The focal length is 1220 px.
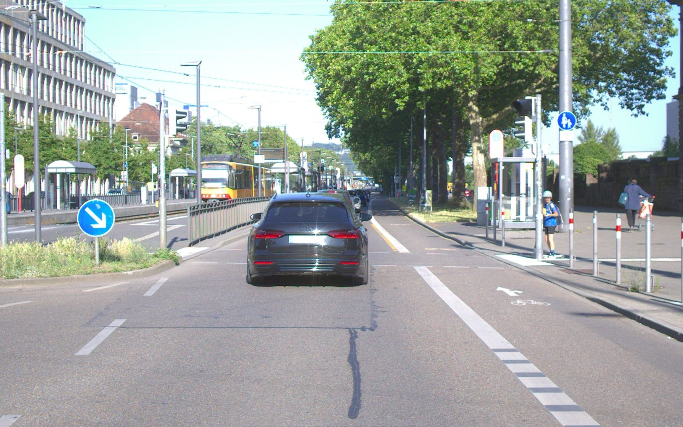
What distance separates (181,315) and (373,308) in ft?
8.46

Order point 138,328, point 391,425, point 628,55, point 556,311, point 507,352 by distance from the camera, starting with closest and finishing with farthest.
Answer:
point 391,425, point 507,352, point 138,328, point 556,311, point 628,55

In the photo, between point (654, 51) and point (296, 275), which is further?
point (654, 51)

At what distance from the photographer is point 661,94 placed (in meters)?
61.1

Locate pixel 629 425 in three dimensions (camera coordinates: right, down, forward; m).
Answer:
(1.93, 1.43, 8.10)

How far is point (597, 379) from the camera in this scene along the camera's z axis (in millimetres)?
10105

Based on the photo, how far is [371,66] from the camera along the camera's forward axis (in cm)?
5495

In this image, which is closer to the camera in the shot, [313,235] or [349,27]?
[313,235]

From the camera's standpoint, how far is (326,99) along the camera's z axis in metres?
64.6

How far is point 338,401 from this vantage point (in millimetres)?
9010

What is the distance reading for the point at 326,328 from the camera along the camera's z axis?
13581 mm

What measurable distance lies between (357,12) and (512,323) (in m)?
48.8

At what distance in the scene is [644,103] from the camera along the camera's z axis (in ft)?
209

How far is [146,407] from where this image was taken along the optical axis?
865 cm

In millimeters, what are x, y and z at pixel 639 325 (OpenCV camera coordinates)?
(3519, 1350, 14266)

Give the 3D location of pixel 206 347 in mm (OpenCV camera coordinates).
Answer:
(-1281, 1325, 11720)

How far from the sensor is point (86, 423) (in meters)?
8.03

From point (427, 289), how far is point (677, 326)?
18.6 feet

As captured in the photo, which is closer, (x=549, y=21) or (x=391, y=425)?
(x=391, y=425)

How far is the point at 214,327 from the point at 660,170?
5117 cm

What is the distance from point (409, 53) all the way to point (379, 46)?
5.50 feet

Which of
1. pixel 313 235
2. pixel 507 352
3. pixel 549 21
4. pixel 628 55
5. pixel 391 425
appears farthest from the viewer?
pixel 628 55

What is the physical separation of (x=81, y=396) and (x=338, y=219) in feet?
29.7
